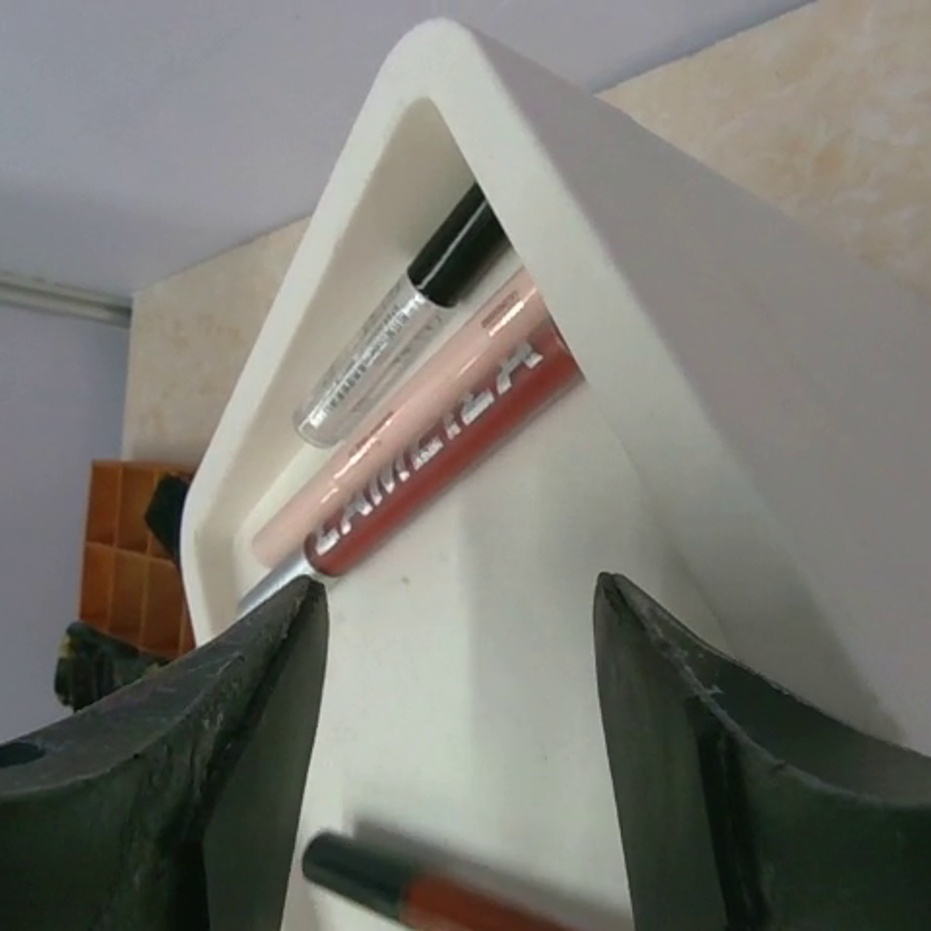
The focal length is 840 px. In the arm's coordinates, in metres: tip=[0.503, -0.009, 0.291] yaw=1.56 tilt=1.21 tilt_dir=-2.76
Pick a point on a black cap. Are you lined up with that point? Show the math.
Black cap: at (456, 253)
Spot straight below the gripper: (565, 591)
Gap right in the picture ≈ -0.017 m
Gap up in the picture ≈ 0.074 m
Picture right, in the arm's axes = (cos(yaw), sin(yaw)) = (cos(1.56), sin(1.56)) = (0.011, 1.000)
Picture up, in the arm's axes = (-sin(yaw), cos(yaw)) = (-1.000, 0.011)
Move = gap right × picture right + gap up × picture up = -0.017 × (0.011, 1.000) + 0.074 × (-1.000, 0.011) = (-0.074, -0.016) m
Target = tip + move = (0.503, -0.009) + (-0.074, -0.016) = (0.429, -0.025) m
Distance to move = √((-0.074)² + (-0.016)²) = 0.076 m
Lined up (within 0.02 m)? 0.076 ≥ 0.02, so no
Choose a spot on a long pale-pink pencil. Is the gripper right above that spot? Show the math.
Long pale-pink pencil: at (509, 315)
Spot straight below the gripper: (565, 591)
Gap right in the picture ≈ -0.002 m
Gap up in the picture ≈ 0.055 m
Picture right, in the arm's axes = (cos(yaw), sin(yaw)) = (cos(1.56), sin(1.56)) = (0.011, 1.000)
Picture up, in the arm's axes = (-sin(yaw), cos(yaw)) = (-1.000, 0.011)
Move = gap right × picture right + gap up × picture up = -0.002 × (0.011, 1.000) + 0.055 × (-1.000, 0.011) = (-0.055, -0.001) m
Target = tip + move = (0.503, -0.009) + (-0.055, -0.001) = (0.448, -0.010) m
Distance to move = √((-0.055)² + (-0.001)²) = 0.055 m
Lined up (within 0.02 m)? 0.055 ≥ 0.02, so no
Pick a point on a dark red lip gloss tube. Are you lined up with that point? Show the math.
Dark red lip gloss tube: at (532, 377)
Spot straight below the gripper: (565, 591)
Gap right in the picture ≈ 0.004 m
Gap up in the picture ≈ 0.041 m
Picture right, in the arm's axes = (cos(yaw), sin(yaw)) = (cos(1.56), sin(1.56)) = (0.011, 1.000)
Picture up, in the arm's axes = (-sin(yaw), cos(yaw)) = (-1.000, 0.011)
Move = gap right × picture right + gap up × picture up = 0.004 × (0.011, 1.000) + 0.041 × (-1.000, 0.011) = (-0.041, 0.004) m
Target = tip + move = (0.503, -0.009) + (-0.041, 0.004) = (0.462, -0.005) m
Distance to move = √((-0.041)² + 0.004²) = 0.041 m
Lined up (within 0.02 m)? 0.041 ≥ 0.02, so no
